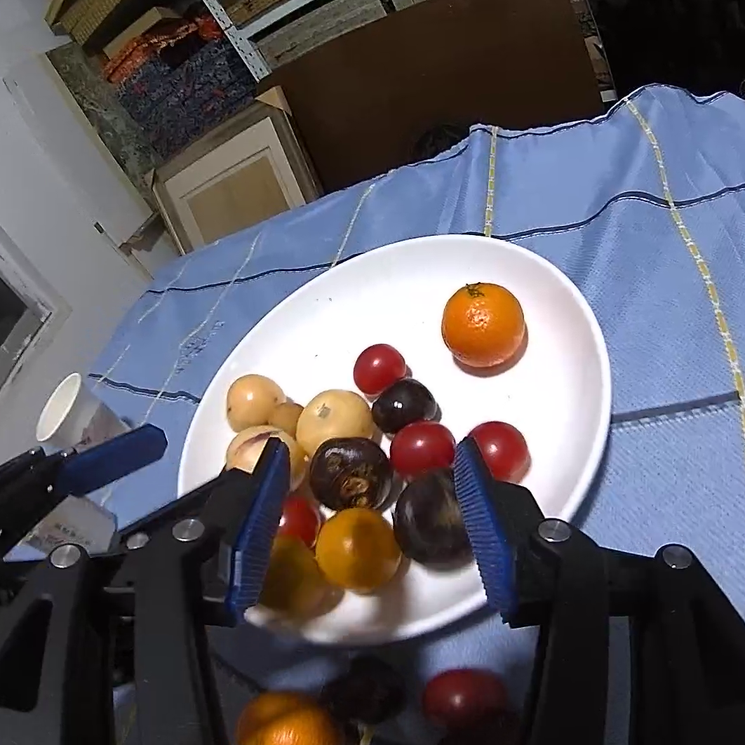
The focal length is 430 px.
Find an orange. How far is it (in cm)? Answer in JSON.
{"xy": [482, 323], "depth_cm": 21.3}
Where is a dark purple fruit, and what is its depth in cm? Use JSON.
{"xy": [430, 518], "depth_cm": 16.2}
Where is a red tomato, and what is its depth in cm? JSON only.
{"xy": [462, 696], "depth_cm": 11.3}
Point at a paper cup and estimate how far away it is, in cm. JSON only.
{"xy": [66, 414], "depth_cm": 29.1}
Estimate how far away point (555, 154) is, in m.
0.348
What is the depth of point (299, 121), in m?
1.125
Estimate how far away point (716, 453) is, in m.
0.144
